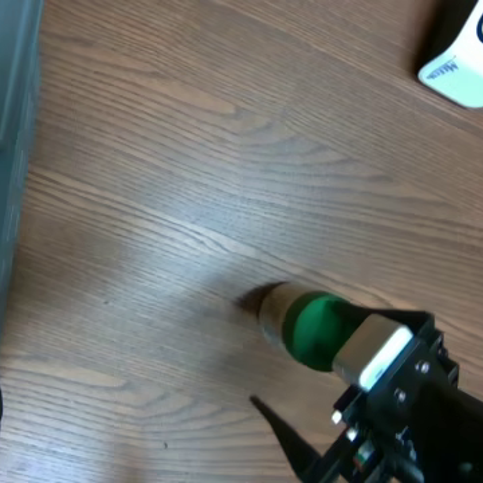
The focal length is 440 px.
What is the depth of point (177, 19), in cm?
41.0
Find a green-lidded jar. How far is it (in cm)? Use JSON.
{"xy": [311, 321], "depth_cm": 35.9}
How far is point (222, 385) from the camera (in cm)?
43.6
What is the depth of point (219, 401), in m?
0.436
